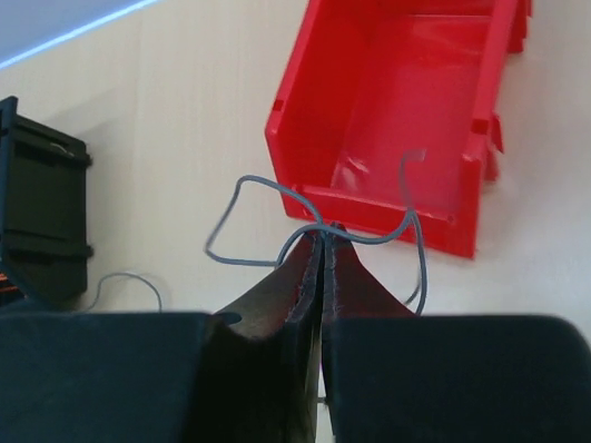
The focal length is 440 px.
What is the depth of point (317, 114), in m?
0.276
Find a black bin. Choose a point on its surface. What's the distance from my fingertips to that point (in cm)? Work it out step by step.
Where the fingertips would meet: at (327, 236), depth ≈ 14.9 cm
Black bin: at (35, 228), depth ≈ 33.2 cm
Forward = object depth - fingertip depth = 33.2 - 14.9 = 18.3 cm
Right of the fingertips ≈ -23.0 cm
Down from the fingertips ≈ 1.9 cm
Straight-line distance = √(forward² + right² + down²) = √(18.3² + (-23.0)² + 1.9²) = 29.5 cm
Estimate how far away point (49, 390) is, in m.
0.031
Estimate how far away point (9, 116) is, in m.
0.346
